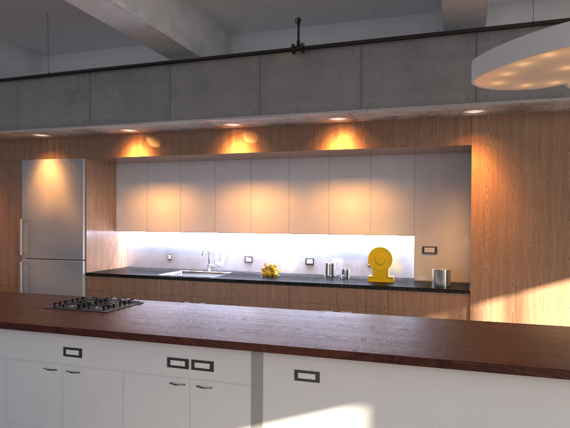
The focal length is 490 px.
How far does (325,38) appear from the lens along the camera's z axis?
225 inches

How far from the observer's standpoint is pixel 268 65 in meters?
4.80

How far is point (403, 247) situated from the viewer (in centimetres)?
570

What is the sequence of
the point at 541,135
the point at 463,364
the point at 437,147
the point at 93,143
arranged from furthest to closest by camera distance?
the point at 93,143, the point at 437,147, the point at 541,135, the point at 463,364

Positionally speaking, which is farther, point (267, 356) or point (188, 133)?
point (188, 133)

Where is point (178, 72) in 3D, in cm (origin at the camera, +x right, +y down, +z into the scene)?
(-131, -157, 508)

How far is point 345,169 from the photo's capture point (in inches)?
222

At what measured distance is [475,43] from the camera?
13.9ft

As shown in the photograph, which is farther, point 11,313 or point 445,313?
point 445,313

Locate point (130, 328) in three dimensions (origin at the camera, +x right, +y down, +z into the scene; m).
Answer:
(-1.20, 0.71, 3.37)

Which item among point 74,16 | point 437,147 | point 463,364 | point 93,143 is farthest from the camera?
point 93,143

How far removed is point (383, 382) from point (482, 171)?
8.59 feet

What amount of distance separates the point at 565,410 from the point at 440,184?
3.09 meters

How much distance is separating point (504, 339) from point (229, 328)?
71.2 inches

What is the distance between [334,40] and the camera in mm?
5678

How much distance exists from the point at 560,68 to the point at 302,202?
128 inches

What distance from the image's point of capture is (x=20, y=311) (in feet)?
13.0

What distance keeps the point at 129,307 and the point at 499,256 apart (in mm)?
3378

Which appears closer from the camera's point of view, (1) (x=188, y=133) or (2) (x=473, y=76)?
(2) (x=473, y=76)

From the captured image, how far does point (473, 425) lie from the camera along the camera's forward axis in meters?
2.74

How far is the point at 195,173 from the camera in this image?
6.20 m

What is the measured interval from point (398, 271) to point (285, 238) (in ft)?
4.70

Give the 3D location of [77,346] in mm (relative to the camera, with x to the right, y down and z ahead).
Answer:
(-1625, 865, 3510)
